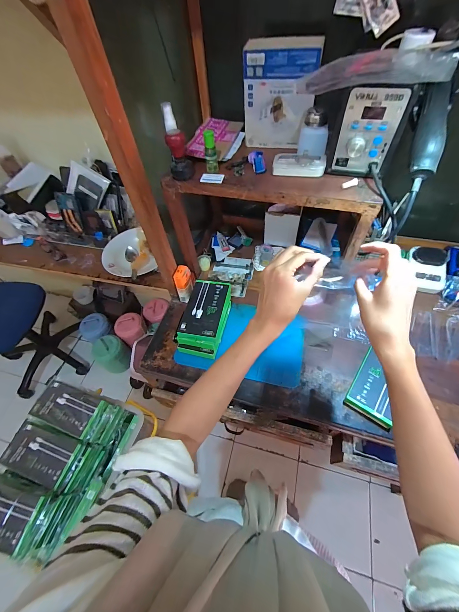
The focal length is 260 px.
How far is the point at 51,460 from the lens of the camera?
21.57 inches

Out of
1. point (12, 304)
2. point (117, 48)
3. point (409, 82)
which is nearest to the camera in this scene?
point (409, 82)

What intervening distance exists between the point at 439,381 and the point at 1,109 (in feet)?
4.784

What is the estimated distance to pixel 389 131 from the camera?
0.397 meters

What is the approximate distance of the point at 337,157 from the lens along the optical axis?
446mm

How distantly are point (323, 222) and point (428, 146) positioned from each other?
365mm

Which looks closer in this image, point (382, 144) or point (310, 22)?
point (382, 144)

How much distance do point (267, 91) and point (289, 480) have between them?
4.281 ft

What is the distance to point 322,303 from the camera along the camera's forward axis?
0.673 meters

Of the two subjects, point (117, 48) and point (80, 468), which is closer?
point (117, 48)

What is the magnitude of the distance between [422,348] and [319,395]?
264 mm

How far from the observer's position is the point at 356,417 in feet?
1.667

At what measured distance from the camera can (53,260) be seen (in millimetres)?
796

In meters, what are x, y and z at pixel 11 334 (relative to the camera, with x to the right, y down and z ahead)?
(-0.997, 0.128, 1.168)

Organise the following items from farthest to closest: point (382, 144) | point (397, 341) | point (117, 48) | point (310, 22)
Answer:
1. point (310, 22)
2. point (117, 48)
3. point (382, 144)
4. point (397, 341)

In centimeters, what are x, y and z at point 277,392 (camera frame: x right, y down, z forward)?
(10.4, 18.6, 55.0)

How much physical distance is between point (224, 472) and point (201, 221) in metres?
1.053

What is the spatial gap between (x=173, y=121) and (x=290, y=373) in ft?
1.800

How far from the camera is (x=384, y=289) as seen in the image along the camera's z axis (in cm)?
29.6

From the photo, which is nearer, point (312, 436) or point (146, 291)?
point (312, 436)

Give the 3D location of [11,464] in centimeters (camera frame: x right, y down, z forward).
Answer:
(-46.1, 33.4, 53.9)

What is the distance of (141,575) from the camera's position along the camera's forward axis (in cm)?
18.7

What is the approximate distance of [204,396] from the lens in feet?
1.143
